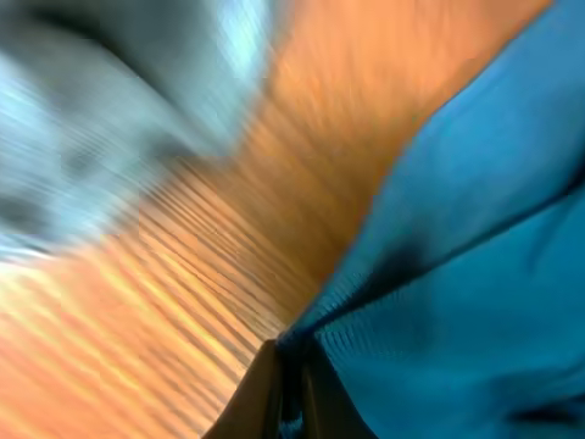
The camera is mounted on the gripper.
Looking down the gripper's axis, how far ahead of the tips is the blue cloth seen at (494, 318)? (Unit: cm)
3.3 cm

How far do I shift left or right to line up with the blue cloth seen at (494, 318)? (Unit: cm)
right by 6.7 cm

